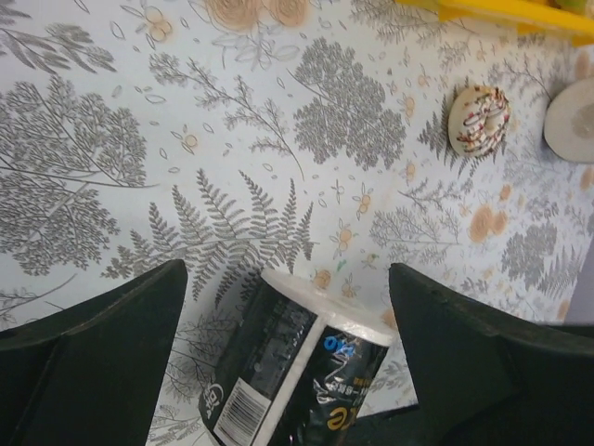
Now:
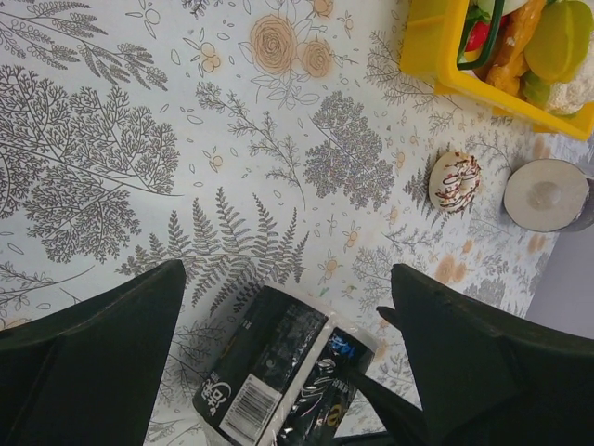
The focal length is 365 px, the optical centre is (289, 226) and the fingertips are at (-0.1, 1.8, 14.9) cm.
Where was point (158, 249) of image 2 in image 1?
[143, 246]
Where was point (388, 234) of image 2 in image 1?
[407, 192]
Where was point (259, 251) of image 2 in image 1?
[258, 232]
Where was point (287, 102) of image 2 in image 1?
[260, 61]
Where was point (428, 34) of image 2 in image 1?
out of view
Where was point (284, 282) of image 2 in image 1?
[293, 262]
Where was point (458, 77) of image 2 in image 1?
out of view
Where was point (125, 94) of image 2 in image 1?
[68, 82]
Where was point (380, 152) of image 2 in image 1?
[383, 101]
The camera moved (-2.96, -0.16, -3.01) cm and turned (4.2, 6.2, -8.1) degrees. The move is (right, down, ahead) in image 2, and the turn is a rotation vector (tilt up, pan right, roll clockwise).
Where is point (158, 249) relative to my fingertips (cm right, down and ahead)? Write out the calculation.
Same point in image 1: (143, 246)
Lens distortion: small
Without the rotation = (143, 246) rotated by (-4.2, -6.2, 8.1) degrees = (91, 250)
Parallax in x = 91 − 158 = -67 px
Pixels from centre = 91 − 289 = -198 px
Depth = (focal length × move right − pixels from centre × move ahead) ÷ parallax = (365 × (-2.96) − (-198) × (-3.01)) ÷ (-67) = (-1080.4 − 595.98) ÷ (-67) = -1676.38 ÷ (-67) = 25.0 cm
Right of the camera = (x − centre x) × depth ÷ focal length = (158 − 289) × 25.0 ÷ 365 = -9.0 cm
Down from the camera = (y − centre y) × depth ÷ focal length = (249 − 226) × 25.0 ÷ 365 = 1.6 cm
Offset = (right, down, depth) − fingertips = (-9.0, 1.6, 25.0) − (-0.1, 1.8, 14.9) = (-8.9, -0.2, 10.1) cm
Between the fingers? no
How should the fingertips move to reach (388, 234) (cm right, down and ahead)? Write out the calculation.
Same point in image 1: (407, 192)
Lens distortion: small
Without the rotation = (407, 192) rotated by (-4.2, -6.2, 8.1) degrees = (366, 233)
Parallax in x = 366 − 388 = -22 px
Pixels from centre = 366 − 289 = 77 px
Depth = (focal length × move right − pixels from centre × move ahead) ÷ parallax = (365 × (-2.96) − 77 × (-3.01)) ÷ (-22) = (-1080.4 − (-231.77)) ÷ (-22) = -848.63 ÷ (-22) = 38.6 cm
Right of the camera = (x − centre x) × depth ÷ focal length = (388 − 289) × 38.6 ÷ 365 = 10.5 cm
Down from the camera = (y − centre y) × depth ÷ focal length = (234 − 226) × 38.6 ÷ 365 = 0.8 cm
Offset = (right, down, depth) − fingertips = (10.5, 0.8, 38.6) − (-0.1, 1.8, 14.9) = (10.6, -1.0, 23.7) cm
Between the fingers? no
